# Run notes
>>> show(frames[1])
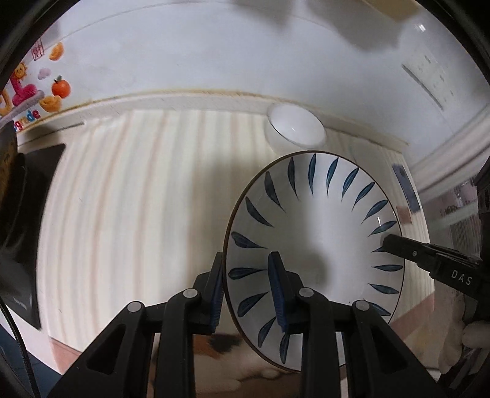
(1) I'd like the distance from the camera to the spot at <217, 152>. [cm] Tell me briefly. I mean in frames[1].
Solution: Approximately 33.2 cm.
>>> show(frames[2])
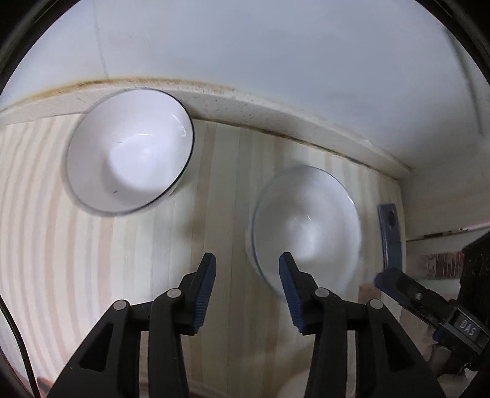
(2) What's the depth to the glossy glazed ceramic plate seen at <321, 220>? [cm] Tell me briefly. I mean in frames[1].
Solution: Approximately 17.7 cm.
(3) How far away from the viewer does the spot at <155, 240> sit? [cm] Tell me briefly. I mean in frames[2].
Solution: The depth is 16.5 cm.
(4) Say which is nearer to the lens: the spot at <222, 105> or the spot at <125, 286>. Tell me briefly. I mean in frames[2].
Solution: the spot at <125, 286>
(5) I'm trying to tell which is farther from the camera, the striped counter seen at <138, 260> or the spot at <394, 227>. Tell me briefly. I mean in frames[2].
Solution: The spot at <394, 227> is farther.
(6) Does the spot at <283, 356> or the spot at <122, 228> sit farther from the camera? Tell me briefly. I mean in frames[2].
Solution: The more distant is the spot at <283, 356>.
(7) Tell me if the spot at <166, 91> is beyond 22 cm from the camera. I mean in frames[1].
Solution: Yep
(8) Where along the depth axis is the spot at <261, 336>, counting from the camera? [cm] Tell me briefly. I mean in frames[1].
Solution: Close to 10.6 cm.
